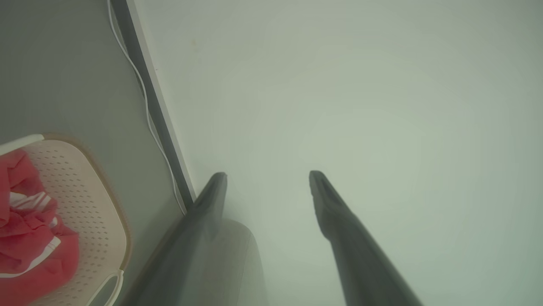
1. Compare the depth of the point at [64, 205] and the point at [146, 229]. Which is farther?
The point at [146, 229].
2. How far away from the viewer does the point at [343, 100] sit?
58.2 cm.
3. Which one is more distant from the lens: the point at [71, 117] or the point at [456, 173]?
The point at [456, 173].
